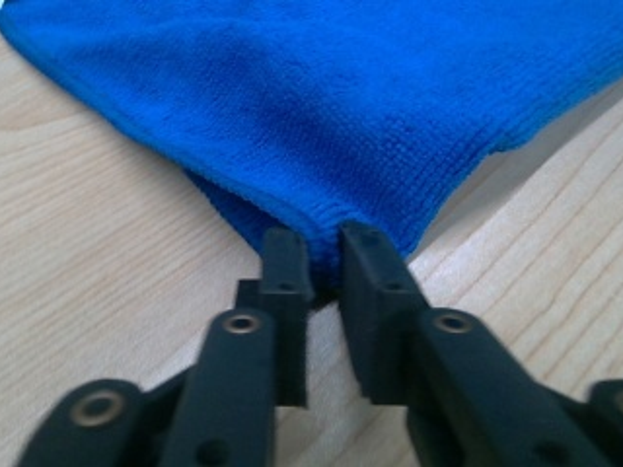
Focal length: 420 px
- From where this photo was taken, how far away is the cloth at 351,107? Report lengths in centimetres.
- Depth: 11.5 centimetres.
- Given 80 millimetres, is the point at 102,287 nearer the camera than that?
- No
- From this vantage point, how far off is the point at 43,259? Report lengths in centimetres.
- About 11.7 centimetres from the camera.
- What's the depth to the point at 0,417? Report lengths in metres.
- About 0.097 metres from the camera.
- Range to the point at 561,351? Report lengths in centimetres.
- It's about 11.0 centimetres away.
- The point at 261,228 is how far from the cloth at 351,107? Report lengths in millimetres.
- 41 millimetres
